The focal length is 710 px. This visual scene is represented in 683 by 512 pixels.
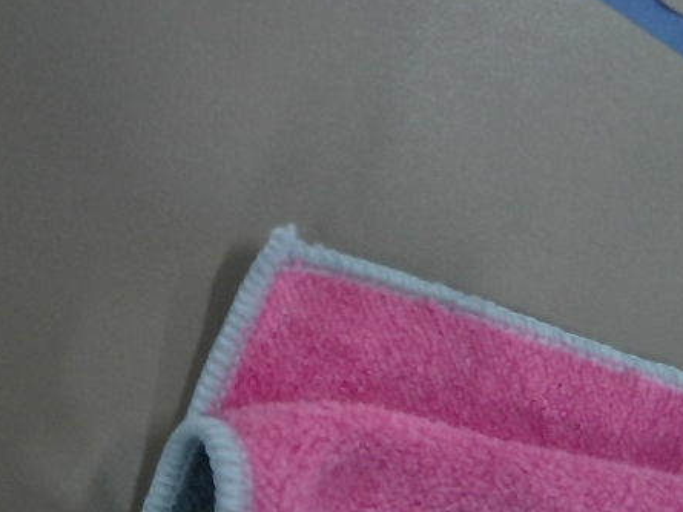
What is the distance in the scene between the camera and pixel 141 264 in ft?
0.488

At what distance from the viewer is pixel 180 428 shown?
5.70 inches

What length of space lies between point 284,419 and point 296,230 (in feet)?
0.134

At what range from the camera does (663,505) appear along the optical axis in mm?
186

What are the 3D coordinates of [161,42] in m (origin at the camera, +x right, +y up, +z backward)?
(-0.038, 0.045, -0.146)

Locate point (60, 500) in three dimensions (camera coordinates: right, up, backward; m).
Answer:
(-0.058, -0.051, -0.147)

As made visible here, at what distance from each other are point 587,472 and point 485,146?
0.274ft

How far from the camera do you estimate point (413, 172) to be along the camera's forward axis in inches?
6.59

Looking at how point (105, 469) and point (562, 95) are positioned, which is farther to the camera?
point (562, 95)

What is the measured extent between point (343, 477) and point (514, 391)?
5.1cm

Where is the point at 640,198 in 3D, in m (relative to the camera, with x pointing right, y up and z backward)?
(0.078, 0.015, -0.189)

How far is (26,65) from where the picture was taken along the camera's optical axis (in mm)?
138

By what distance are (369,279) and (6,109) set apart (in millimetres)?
84

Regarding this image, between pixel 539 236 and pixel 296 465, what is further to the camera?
pixel 539 236

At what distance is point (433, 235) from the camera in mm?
171

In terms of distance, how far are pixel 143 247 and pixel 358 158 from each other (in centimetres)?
5.2

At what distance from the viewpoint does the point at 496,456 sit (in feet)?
0.551

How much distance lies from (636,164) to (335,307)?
0.293 feet

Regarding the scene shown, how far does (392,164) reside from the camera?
0.543 ft

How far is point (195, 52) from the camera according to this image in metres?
0.149
